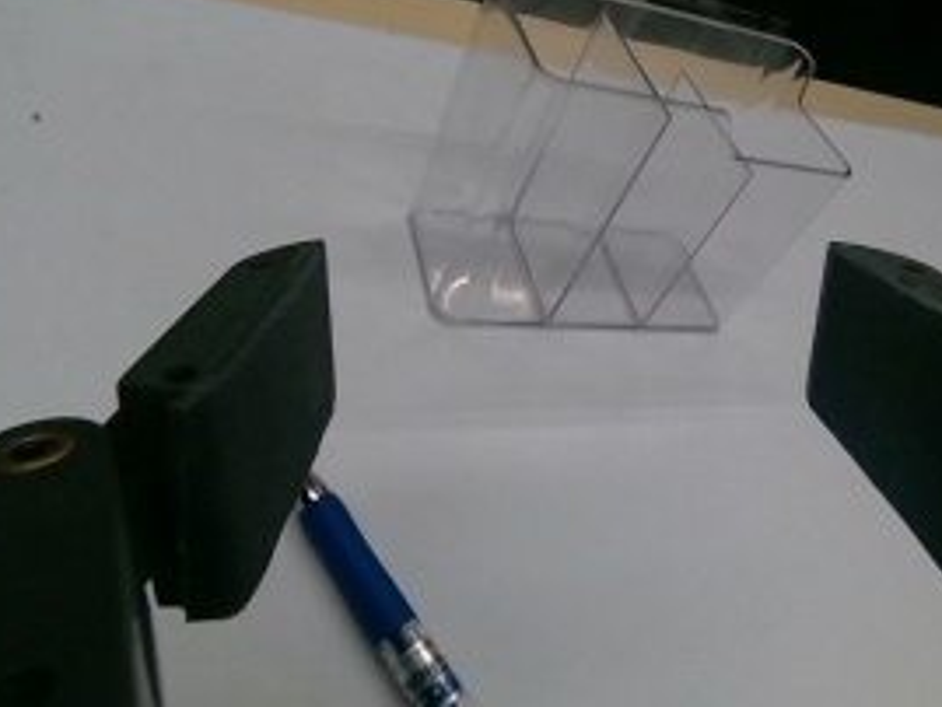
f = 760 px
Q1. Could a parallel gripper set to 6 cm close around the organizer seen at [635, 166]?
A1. no

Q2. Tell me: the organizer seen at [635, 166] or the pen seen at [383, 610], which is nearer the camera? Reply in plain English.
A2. Comparing how far the organizer seen at [635, 166] and the pen seen at [383, 610] are from the camera, the nearer is the pen.

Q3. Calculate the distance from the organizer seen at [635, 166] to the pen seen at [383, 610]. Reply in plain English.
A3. The vector from the organizer seen at [635, 166] to the pen seen at [383, 610] has a length of 14 cm.

